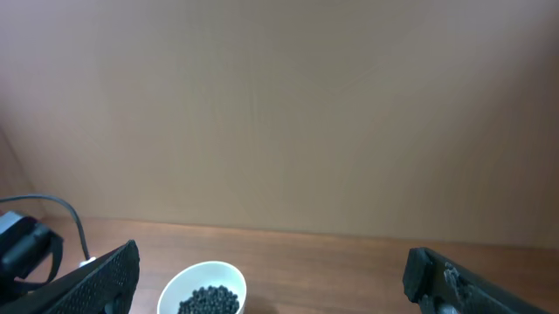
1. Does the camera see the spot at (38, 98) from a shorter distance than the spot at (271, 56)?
no
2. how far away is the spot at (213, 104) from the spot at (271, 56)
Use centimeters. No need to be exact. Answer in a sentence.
I get 19 cm.
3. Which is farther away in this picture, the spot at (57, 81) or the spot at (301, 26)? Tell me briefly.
Farther: the spot at (57, 81)
